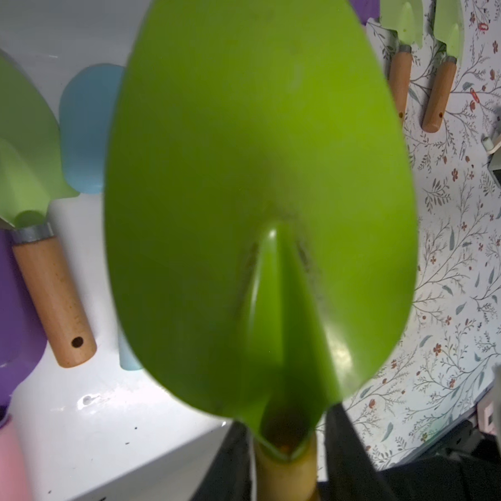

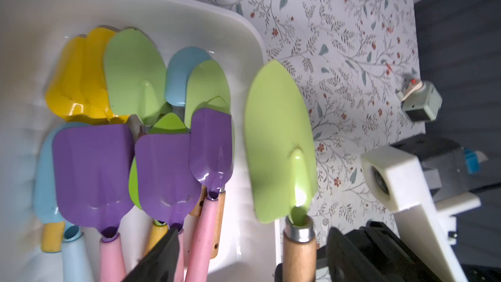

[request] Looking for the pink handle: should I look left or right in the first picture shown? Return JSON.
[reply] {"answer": "left"}
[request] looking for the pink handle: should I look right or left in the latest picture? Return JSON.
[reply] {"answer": "left"}
